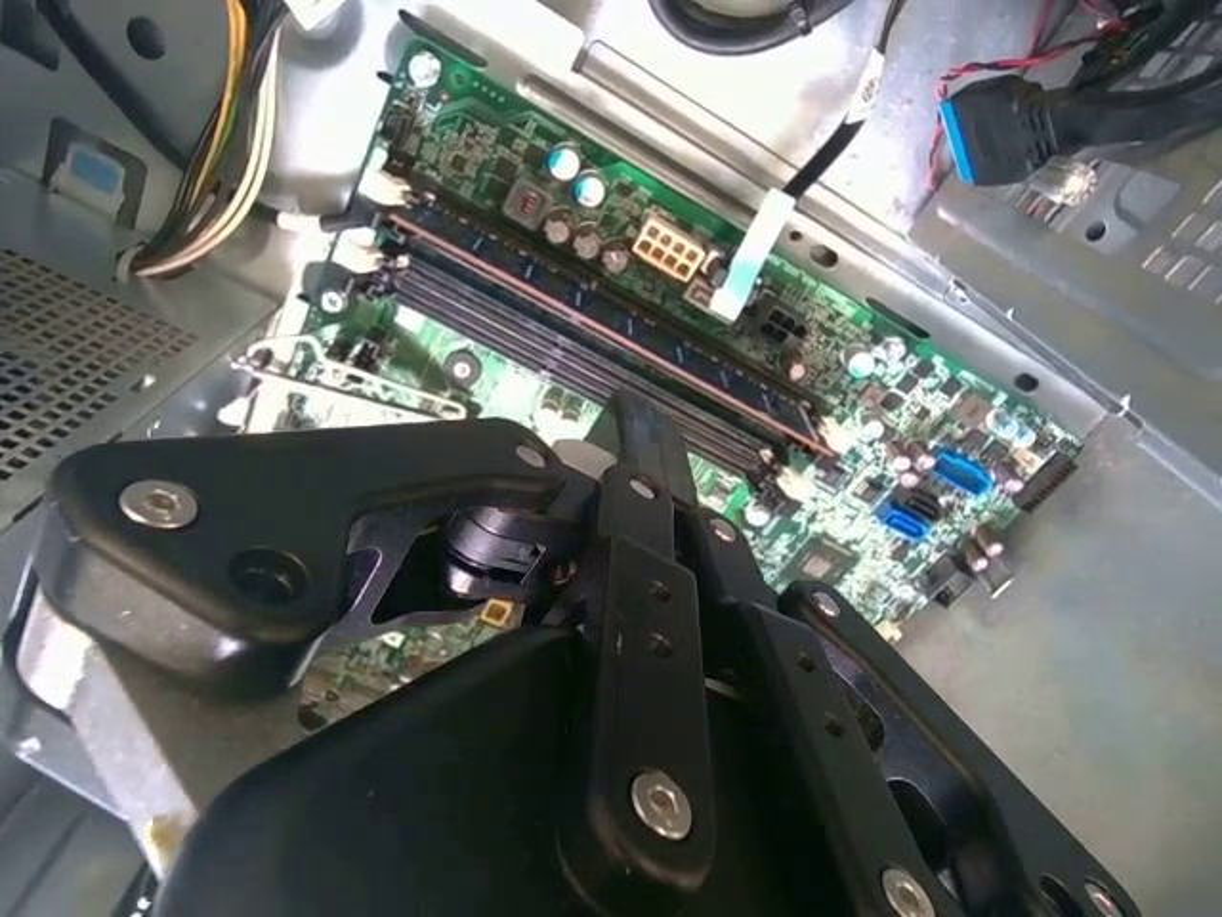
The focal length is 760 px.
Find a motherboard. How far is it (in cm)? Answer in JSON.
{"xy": [537, 277], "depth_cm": 19.9}
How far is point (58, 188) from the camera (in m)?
0.223
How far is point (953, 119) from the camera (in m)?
0.178
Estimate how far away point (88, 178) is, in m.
0.221
